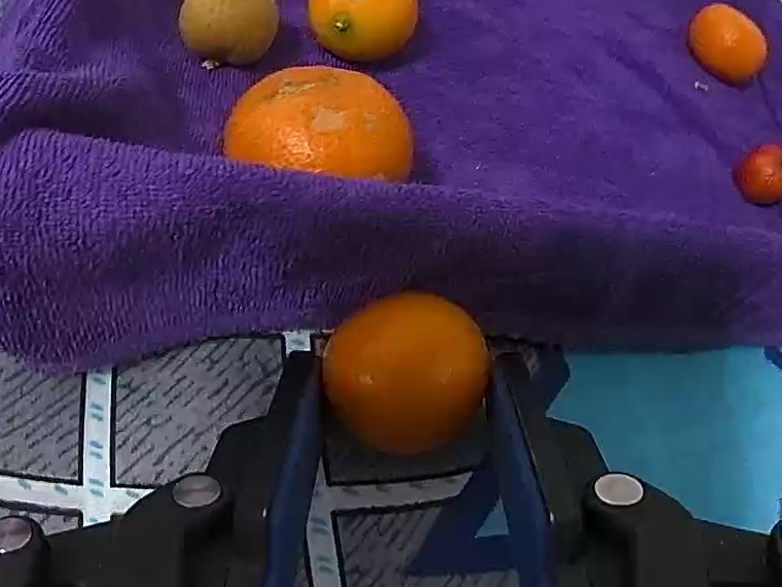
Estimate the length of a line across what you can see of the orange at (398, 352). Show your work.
Real size ~ 2.9 cm
Edge pixels: (378, 301), (436, 447)
Apparent size = sqrt((436 - 378)**2 + (447 - 301)**2) = 157 px
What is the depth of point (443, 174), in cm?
17.0
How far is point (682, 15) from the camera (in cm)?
29.7
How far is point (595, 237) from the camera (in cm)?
13.0
